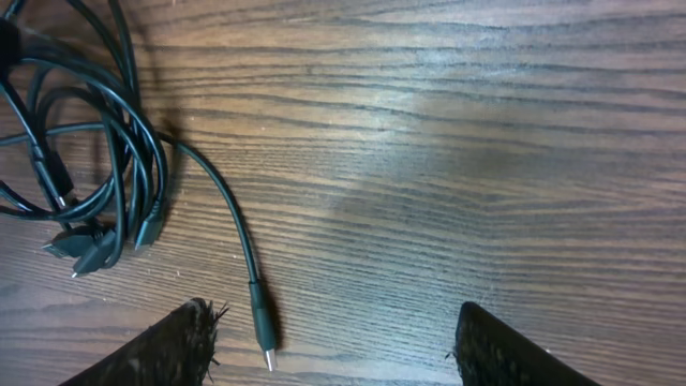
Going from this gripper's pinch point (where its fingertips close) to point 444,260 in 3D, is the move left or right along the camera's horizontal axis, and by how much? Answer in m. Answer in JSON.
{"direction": "right", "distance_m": 0.048}

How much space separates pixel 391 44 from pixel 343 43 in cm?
2.1

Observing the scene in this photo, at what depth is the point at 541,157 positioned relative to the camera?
14.0cm

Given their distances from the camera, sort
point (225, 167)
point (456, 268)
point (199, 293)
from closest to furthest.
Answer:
point (456, 268), point (225, 167), point (199, 293)

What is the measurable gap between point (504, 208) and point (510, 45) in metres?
0.066

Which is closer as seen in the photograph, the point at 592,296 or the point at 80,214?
the point at 592,296

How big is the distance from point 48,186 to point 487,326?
234 mm

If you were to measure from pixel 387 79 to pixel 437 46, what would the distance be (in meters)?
0.024

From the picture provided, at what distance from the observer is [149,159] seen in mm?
180

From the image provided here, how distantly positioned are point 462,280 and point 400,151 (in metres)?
0.066

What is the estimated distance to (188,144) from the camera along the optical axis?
18.6cm

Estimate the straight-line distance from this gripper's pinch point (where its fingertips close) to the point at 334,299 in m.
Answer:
0.089

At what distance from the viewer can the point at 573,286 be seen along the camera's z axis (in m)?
0.146

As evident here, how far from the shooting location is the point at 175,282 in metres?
0.210

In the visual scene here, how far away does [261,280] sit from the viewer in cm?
19.2

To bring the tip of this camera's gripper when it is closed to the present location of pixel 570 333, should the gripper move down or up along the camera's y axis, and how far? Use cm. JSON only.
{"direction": "down", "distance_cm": 2.8}

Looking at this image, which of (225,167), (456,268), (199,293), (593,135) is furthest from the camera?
(199,293)

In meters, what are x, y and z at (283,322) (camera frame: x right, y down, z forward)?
(-0.031, 0.073, 0.193)

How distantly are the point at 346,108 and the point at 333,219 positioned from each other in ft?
0.174

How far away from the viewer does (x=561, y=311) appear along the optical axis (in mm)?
150

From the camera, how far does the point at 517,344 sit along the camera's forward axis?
6.8 centimetres

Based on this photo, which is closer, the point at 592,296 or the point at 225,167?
the point at 592,296

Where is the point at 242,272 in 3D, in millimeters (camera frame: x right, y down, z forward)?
(-54, 46, 194)

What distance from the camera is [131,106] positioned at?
6.55 inches

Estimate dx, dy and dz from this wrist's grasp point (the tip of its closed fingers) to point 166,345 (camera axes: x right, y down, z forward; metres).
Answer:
(-0.036, -0.003, -0.023)

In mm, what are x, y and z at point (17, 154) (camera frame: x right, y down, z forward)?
(-211, -24, 226)

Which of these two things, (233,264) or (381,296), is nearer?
(381,296)
